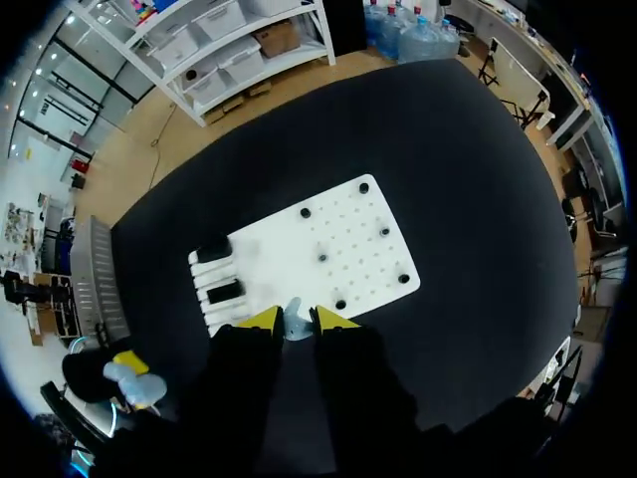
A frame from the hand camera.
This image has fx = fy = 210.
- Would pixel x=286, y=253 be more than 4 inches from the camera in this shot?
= yep
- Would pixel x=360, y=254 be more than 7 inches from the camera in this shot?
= yep
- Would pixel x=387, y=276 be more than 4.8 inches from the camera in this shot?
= yep
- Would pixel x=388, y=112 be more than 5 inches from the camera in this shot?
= yep
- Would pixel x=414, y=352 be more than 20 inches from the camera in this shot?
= nope
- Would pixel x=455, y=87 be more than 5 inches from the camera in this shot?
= yep
